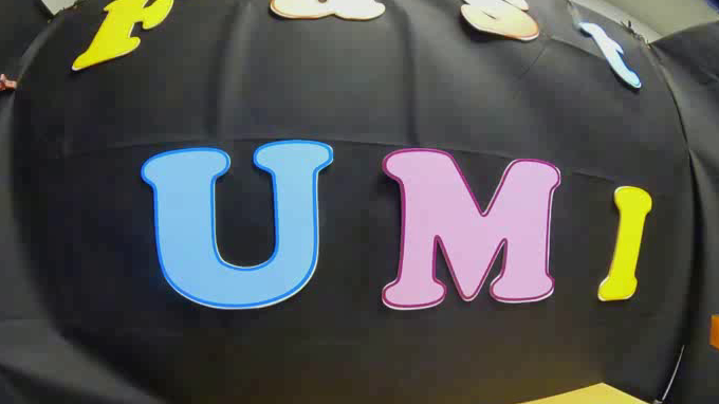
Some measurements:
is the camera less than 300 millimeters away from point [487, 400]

No

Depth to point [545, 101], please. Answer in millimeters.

642

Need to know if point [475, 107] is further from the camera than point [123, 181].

Yes

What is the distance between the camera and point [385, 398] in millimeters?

573

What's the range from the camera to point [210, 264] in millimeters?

530

